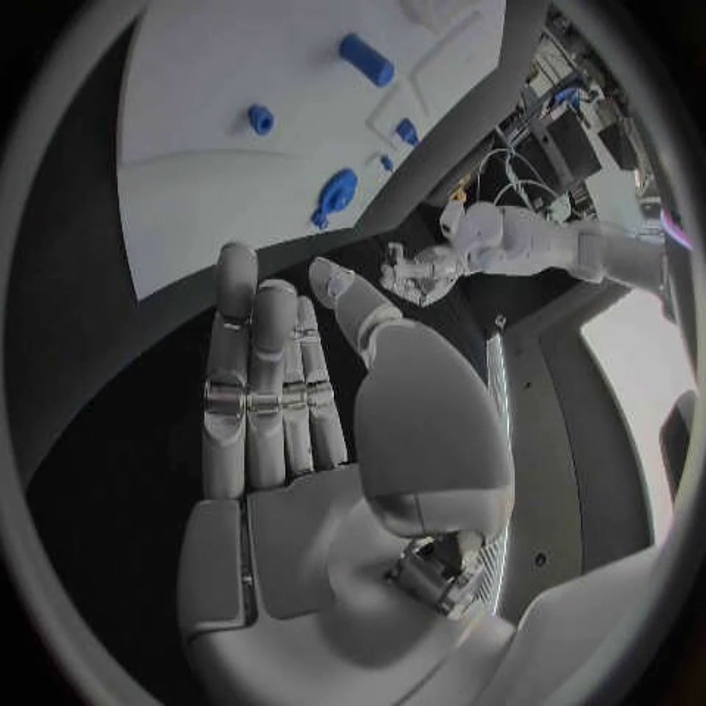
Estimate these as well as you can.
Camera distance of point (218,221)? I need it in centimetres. Point (218,221) sits about 13.6 cm away.
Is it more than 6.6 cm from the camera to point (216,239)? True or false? True
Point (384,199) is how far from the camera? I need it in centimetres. Point (384,199) sits about 40.2 cm away.
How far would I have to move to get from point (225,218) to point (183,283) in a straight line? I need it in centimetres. It comes to 7.8 cm.
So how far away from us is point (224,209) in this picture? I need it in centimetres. Roughly 13.2 cm from the viewpoint.
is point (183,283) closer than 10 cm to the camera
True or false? False
